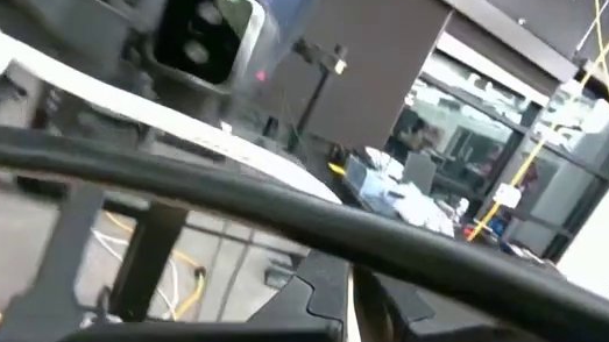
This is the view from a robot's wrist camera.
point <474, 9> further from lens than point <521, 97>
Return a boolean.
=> false
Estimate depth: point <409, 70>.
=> Close to 3.33 meters.
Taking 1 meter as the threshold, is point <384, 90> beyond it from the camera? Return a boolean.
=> true
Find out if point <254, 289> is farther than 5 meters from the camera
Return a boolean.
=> false
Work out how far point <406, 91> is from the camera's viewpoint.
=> 3.38 meters, roughly.
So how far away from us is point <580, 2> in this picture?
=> Looks like 3.38 meters.
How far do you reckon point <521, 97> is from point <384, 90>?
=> Just about 1.53 meters.
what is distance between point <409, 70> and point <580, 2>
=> I get 1.73 meters.
